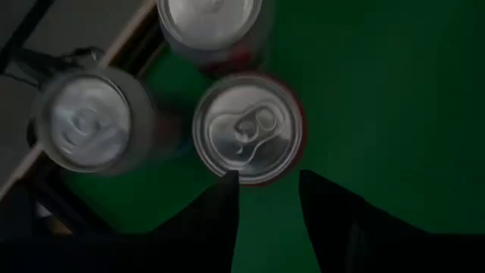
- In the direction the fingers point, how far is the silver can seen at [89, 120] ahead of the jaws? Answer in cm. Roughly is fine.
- about 3 centimeters
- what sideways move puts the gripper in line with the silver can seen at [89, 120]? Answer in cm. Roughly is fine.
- 9 centimeters left
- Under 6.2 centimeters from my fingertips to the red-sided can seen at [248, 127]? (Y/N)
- Y
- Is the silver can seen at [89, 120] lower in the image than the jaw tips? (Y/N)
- N
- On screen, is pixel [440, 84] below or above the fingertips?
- above
